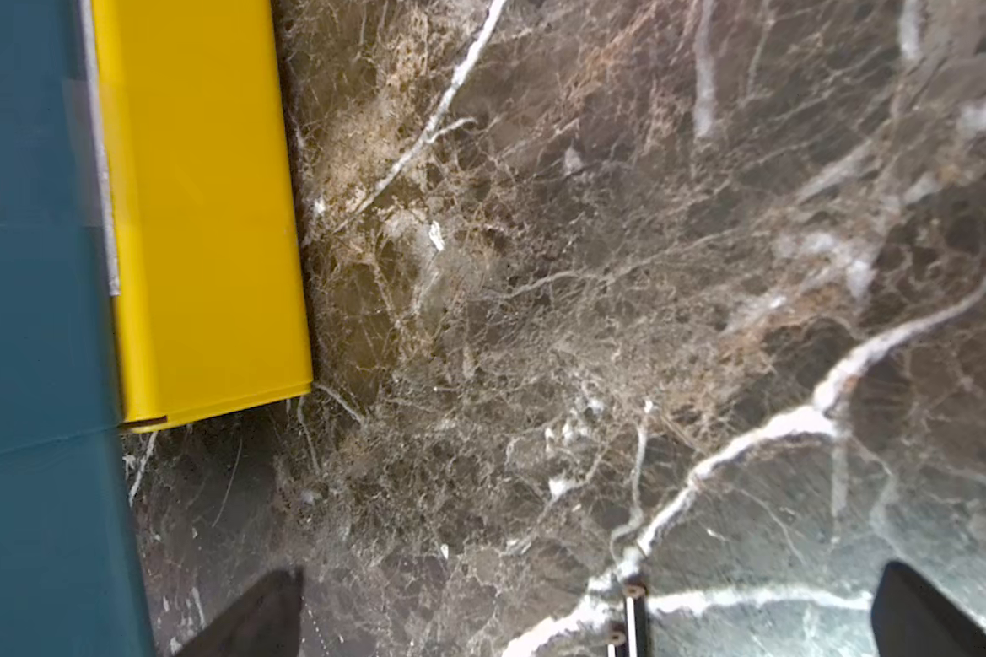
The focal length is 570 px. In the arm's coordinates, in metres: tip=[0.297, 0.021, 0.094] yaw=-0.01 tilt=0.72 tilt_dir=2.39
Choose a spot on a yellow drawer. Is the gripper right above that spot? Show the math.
Yellow drawer: at (193, 124)
Where the gripper would land: (736, 467)
Offset right in the image ≈ -0.204 m
Offset up in the image ≈ 0.109 m
Image right, in the arm's axes = (cos(yaw), sin(yaw)) = (cos(-0.01), sin(-0.01)) = (1.000, -0.010)
Image up, in the arm's axes = (-sin(yaw), cos(yaw)) = (0.010, 1.000)
Move = offset right · image right + offset up · image up = -0.204 · (1.000, -0.010) + 0.109 · (0.010, 1.000) = (-0.203, 0.111) m
Target = tip + move = (0.297, 0.021) + (-0.203, 0.111) = (0.094, 0.132) m
Distance to move = √((-0.203)² + 0.111²) = 0.231 m
Lined up (within 0.02 m)? 0.231 ≥ 0.02, so no
